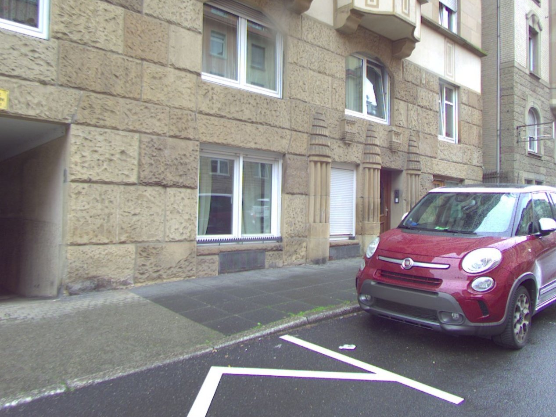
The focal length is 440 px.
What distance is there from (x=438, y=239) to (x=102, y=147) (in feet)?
15.0

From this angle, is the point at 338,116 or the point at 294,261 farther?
the point at 338,116

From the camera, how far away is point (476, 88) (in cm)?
1457

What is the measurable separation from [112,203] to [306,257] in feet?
13.7

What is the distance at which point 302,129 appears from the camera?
29.2ft

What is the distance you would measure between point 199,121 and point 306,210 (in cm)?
296

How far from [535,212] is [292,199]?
4463mm

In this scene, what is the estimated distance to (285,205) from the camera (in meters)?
8.65

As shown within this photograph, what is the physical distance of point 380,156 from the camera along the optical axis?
10420 millimetres

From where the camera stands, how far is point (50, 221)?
647cm

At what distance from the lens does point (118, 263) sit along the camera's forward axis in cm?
630

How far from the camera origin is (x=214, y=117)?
740 cm

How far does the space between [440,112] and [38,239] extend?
10901 mm

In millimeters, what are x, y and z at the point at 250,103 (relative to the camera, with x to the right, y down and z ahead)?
(-502, -1853, 7936)

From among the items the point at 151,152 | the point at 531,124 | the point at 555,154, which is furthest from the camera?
the point at 555,154

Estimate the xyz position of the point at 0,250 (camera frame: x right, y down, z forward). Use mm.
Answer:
(-5963, 879, 9153)

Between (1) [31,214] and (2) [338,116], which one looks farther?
(2) [338,116]

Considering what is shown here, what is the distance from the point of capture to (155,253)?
6.73 metres

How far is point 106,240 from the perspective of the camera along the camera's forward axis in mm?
6182

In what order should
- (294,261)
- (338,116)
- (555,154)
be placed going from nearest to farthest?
(294,261) < (338,116) < (555,154)

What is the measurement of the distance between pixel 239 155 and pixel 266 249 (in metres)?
1.78

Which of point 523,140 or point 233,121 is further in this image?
point 523,140

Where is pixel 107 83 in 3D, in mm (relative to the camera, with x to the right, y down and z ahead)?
(-2465, -1742, 6152)
